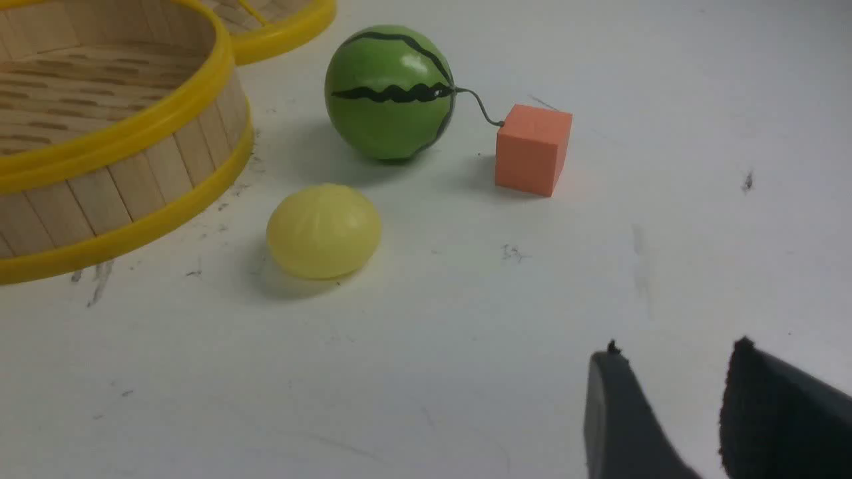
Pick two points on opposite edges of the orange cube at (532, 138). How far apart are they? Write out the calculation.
True span ≈ 5.0 cm
Opposite edges: (523, 192), (538, 107)
Span in pixels = √((538 - 523)² + (192 - 107)²) = 86 px
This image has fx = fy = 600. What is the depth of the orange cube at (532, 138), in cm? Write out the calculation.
Distance from the camera = focal length · true span / span in pixels = 600 · 5.0 / 86 = 34.9 cm
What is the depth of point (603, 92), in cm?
43.7
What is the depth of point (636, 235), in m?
0.330
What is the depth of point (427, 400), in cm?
25.7
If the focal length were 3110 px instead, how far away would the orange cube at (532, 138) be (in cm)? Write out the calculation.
Distance from the camera = focal length · true span / span in pixels = 3110 · 5.0 / 86 = 180.8 cm
